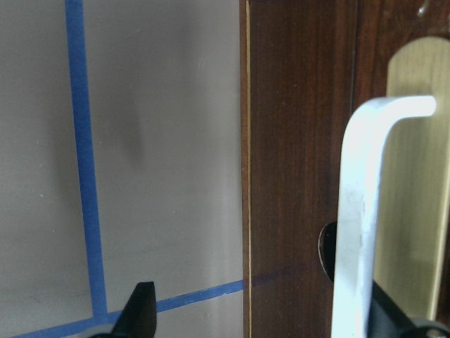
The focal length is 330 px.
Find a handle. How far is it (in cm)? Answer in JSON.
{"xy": [355, 211], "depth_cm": 11.8}
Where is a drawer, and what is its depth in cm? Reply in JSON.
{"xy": [369, 63], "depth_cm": 15.1}
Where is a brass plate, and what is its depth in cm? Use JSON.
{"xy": [415, 176], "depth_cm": 12.7}
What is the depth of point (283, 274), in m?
0.233
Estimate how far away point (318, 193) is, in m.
0.193
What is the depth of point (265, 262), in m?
0.252
